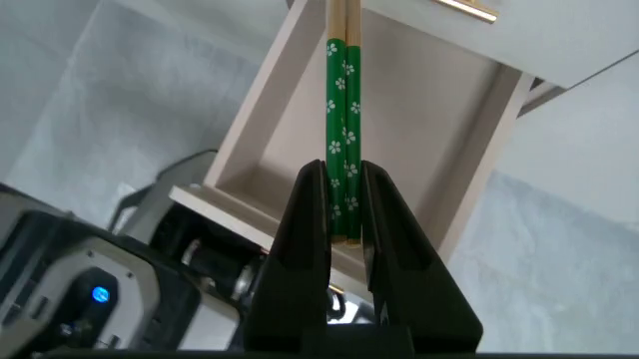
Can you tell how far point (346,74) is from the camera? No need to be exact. approximately 125 mm
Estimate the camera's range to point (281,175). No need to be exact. approximately 604 mm
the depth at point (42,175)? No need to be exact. approximately 1083 mm
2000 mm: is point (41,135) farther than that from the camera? no
